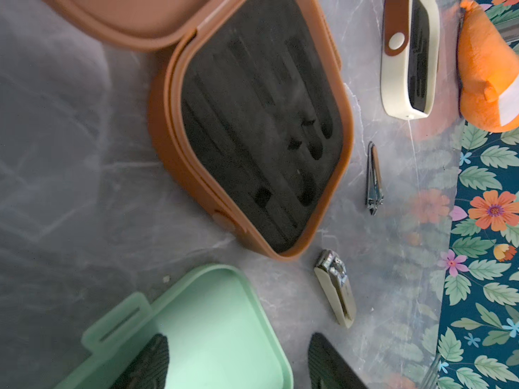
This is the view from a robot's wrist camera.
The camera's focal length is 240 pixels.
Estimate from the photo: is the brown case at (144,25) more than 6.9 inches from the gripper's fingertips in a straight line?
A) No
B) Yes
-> A
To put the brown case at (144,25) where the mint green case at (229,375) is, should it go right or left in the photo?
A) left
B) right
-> B
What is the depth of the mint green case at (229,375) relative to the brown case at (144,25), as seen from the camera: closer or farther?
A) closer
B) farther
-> B
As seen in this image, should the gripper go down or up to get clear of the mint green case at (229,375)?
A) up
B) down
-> A
